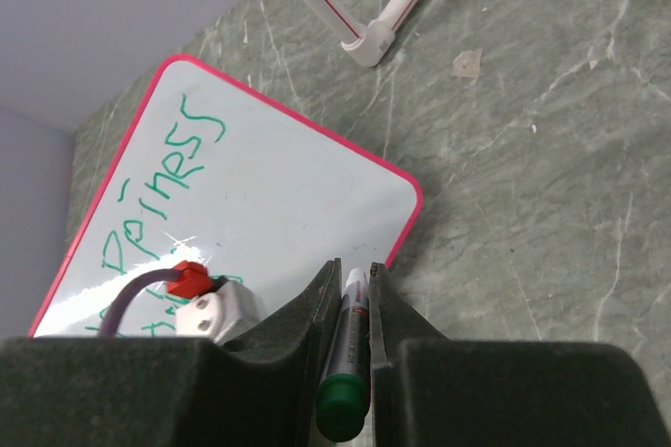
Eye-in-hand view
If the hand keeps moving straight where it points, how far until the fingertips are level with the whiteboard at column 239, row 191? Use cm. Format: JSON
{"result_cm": 18.6}
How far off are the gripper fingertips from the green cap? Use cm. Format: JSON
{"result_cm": 7.3}
